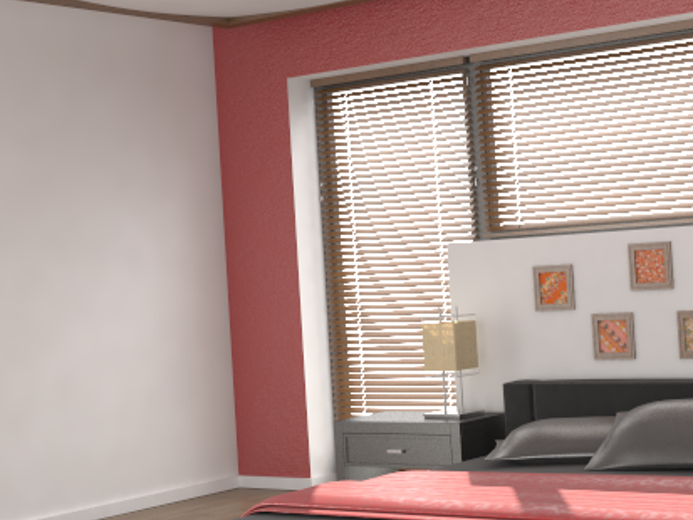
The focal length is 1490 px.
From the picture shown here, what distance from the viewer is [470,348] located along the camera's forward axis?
260 inches

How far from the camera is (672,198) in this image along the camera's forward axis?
6463 millimetres

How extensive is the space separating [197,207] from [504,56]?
6.06 ft

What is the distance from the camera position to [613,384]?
6.15 meters

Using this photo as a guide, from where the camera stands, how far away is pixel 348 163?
7.61 metres

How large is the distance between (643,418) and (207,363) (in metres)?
2.95

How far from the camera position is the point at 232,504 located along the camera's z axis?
732 cm

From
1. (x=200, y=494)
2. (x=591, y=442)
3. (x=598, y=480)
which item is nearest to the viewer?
(x=598, y=480)

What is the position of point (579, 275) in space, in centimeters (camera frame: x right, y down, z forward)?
(102, 7, 645)

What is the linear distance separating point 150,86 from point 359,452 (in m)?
2.20

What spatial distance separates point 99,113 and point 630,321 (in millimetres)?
2777

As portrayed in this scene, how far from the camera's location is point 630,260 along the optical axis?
6.28m

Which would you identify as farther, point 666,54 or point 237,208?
point 237,208

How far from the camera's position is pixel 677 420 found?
5358 mm

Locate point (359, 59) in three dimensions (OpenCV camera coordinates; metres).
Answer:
(0.07, -0.99, 7.31)

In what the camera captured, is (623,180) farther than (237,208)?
No

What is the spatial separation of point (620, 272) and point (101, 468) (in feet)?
8.73

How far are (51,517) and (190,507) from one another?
2.33ft

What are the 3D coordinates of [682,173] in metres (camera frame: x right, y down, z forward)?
(1.47, -0.38, 6.43)

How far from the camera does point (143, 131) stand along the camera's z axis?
7.51 m

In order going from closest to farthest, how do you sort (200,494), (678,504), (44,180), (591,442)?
(678,504)
(591,442)
(44,180)
(200,494)

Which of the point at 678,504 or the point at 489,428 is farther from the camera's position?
the point at 489,428

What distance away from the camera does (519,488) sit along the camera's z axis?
15.7ft
